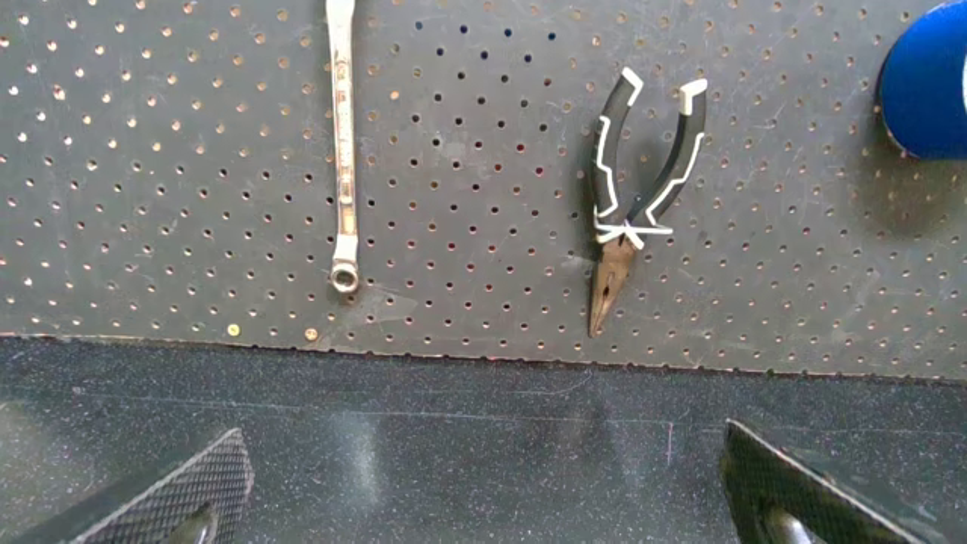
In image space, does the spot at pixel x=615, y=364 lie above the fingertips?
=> Yes.
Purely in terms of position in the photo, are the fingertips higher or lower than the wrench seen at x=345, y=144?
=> Lower.
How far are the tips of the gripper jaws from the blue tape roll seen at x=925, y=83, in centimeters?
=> 33.2 centimeters.
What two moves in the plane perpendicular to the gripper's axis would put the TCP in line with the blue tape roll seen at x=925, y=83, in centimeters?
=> Right 23.4 centimeters / up 4.8 centimeters.
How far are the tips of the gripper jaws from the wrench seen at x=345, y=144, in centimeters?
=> 23.3 centimeters.
